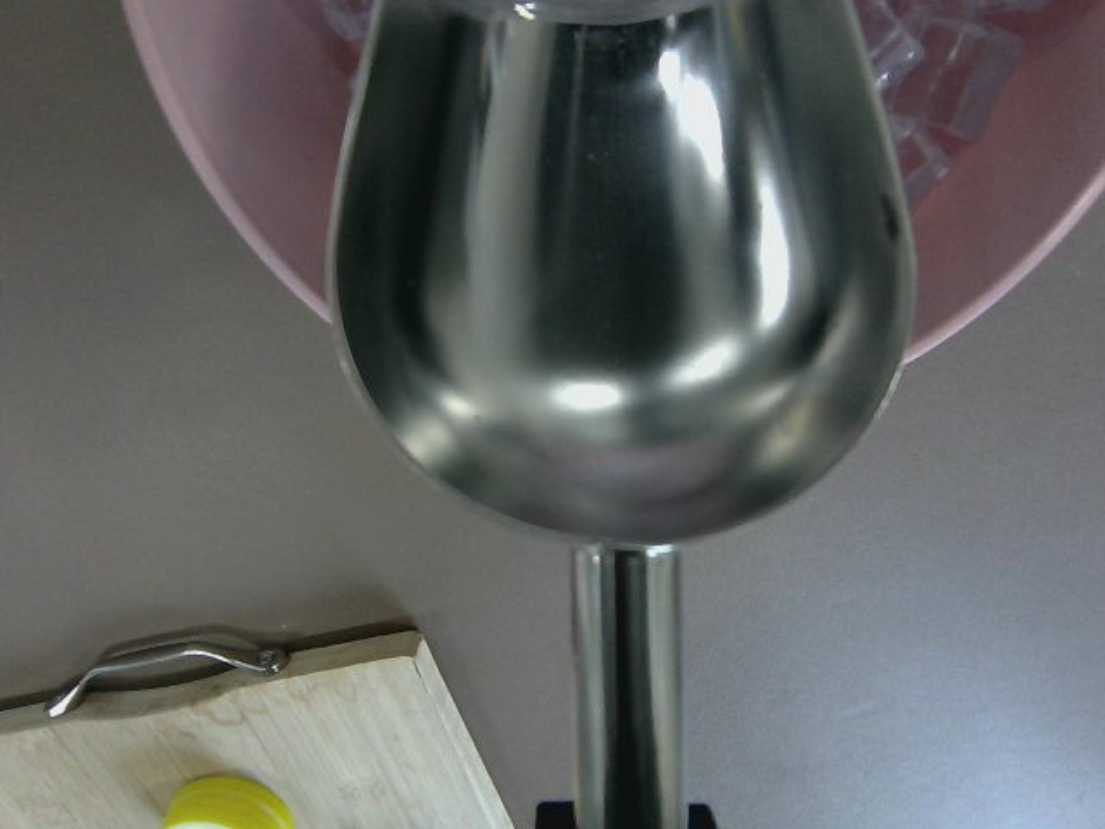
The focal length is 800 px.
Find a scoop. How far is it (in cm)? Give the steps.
Pixel: (624, 246)
Edge pixels: (378, 414), (874, 414)
Apparent span = 874 - 378 = 496 px
Physical span: about 8.2 cm
Distance from the camera = focal length * physical span / apparent span = 800 * 8.2 / 496 = 13.2 cm
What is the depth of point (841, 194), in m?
0.131
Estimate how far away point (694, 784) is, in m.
0.379
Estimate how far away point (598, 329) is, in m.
0.124
